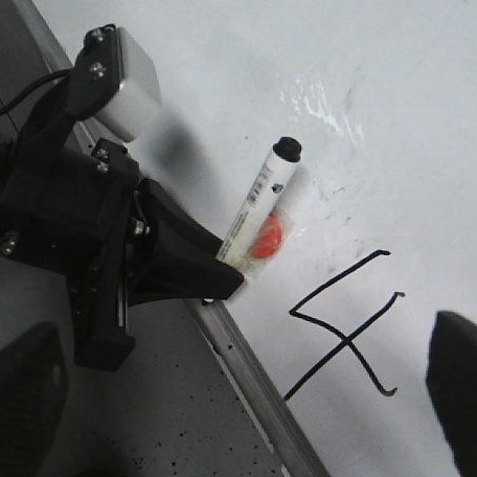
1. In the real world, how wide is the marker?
Around 1.6 centimeters.
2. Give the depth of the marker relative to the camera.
Around 26.5 centimeters.
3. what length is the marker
Around 8.3 centimeters.
